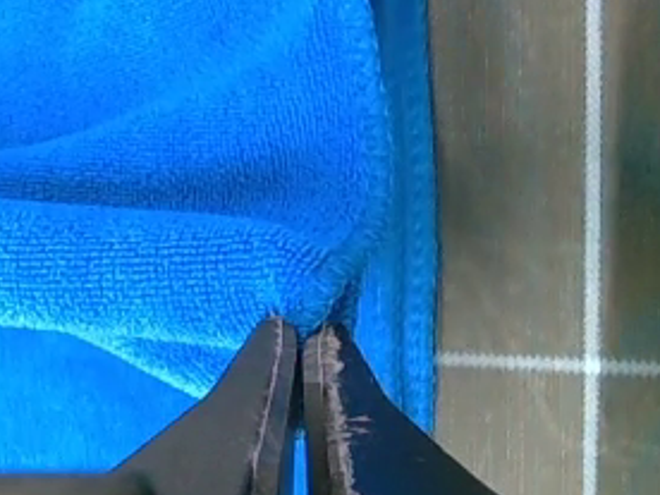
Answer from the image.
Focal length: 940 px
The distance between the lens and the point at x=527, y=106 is 20.2 centimeters.
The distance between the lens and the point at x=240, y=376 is 11.7 centimeters.
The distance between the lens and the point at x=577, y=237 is 20.3 centimeters.
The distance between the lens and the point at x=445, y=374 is 21.7 centimeters.
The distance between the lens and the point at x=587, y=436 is 20.9 centimeters.
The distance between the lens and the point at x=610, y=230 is 20.0 centimeters.
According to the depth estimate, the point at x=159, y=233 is 15.9 centimeters from the camera.
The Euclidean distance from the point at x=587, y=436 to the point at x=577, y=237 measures 4.5 centimeters.
